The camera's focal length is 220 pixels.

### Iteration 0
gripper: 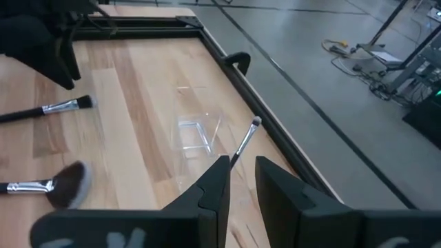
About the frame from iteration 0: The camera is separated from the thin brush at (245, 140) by 0.27 m.

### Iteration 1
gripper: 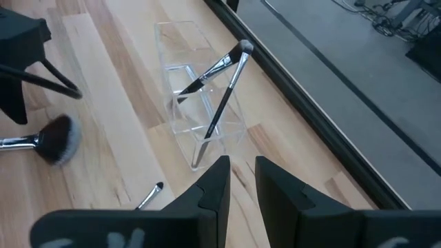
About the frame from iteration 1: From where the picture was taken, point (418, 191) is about 1.30 m away.
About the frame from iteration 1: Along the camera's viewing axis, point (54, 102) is 0.29 m out.
